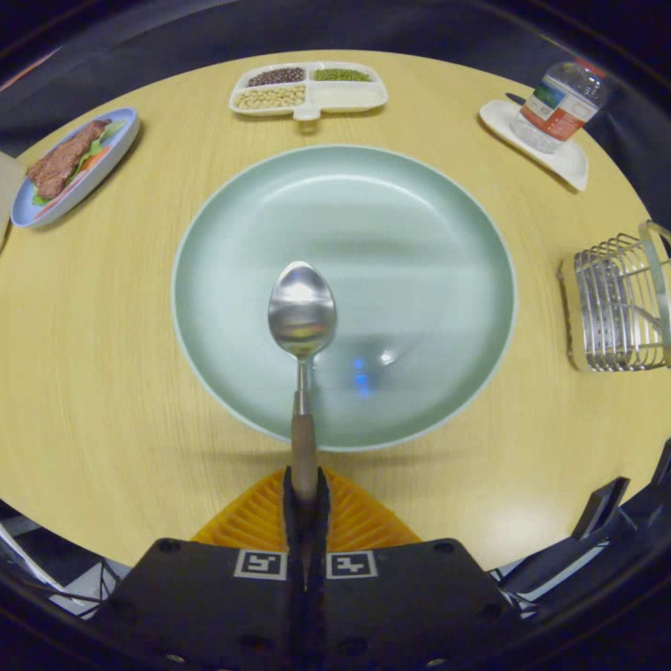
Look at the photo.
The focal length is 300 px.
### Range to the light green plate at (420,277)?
Estimated at 174mm.

